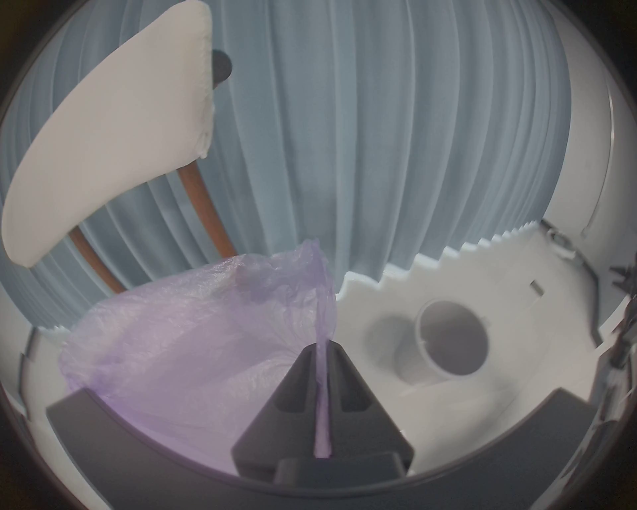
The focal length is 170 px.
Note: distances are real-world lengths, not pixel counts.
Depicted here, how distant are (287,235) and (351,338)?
1.410 ft

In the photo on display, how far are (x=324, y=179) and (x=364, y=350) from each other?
22.36 inches

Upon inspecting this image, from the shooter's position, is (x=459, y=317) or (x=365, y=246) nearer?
(x=459, y=317)

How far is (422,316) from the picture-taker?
1.361ft

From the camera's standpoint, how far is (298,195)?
0.48 metres

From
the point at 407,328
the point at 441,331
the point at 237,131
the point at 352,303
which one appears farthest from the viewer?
the point at 352,303

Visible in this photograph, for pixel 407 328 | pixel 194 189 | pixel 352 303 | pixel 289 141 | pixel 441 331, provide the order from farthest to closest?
pixel 352 303 > pixel 407 328 > pixel 441 331 > pixel 289 141 > pixel 194 189

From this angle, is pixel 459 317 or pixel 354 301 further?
pixel 354 301

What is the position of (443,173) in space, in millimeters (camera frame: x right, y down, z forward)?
(402, -262, 442)

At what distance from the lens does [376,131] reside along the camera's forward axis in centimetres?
37.7

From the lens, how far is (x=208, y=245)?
0.40 meters

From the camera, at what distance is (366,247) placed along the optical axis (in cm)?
65.4

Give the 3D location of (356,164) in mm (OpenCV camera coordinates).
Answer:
(113, -270, 466)

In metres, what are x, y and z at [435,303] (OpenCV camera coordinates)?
(0.330, 0.133, 0.415)

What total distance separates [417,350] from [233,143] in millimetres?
611

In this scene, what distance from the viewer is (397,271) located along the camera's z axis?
788mm

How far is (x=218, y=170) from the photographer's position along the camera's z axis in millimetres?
329

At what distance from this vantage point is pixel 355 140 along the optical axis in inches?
16.37

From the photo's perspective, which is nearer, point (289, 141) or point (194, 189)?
point (194, 189)

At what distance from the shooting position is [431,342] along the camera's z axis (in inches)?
19.71

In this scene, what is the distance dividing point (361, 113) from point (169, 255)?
2.215ft

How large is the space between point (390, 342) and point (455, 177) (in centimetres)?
67.9

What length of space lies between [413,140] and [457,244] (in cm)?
67.3
